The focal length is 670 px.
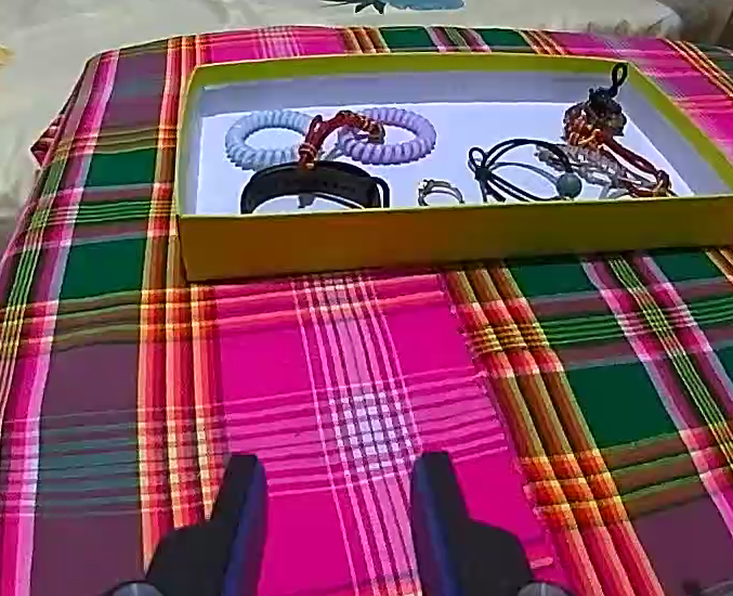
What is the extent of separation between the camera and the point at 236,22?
0.663 meters

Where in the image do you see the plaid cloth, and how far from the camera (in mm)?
(368, 422), 228 mm

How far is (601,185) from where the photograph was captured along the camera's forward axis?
0.339 m

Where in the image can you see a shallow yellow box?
(454, 235)

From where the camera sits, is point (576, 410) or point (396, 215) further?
point (396, 215)

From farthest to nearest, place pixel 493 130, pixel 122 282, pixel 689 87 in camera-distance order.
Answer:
pixel 689 87
pixel 493 130
pixel 122 282

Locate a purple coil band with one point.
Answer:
(392, 130)

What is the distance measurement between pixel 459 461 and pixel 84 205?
21.6 centimetres

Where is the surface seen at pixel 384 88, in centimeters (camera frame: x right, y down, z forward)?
(1.2, -12.5, 38.6)

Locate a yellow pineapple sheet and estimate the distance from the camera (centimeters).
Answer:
(20, 10), 72.1 centimeters

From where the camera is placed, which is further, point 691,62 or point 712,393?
point 691,62

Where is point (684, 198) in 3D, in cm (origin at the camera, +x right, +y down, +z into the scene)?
(15.0, -4.6, 28.5)

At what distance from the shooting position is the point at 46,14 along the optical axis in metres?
0.704

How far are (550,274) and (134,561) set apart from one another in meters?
0.207

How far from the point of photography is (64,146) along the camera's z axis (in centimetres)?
34.7

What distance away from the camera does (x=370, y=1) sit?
2.412 feet

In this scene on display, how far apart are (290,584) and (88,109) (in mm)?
319

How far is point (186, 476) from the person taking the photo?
0.208m

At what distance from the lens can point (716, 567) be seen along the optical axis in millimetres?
189

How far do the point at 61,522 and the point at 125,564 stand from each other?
0.027 metres

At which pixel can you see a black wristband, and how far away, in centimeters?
[315, 188], 31.3 centimeters

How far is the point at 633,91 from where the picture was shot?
39.4 cm

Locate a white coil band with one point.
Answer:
[267, 139]
